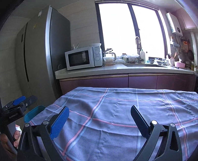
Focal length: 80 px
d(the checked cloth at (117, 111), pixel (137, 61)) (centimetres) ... 104.8
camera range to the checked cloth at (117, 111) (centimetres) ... 26.9
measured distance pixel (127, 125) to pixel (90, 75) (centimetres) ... 57.5
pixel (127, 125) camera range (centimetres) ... 19.9
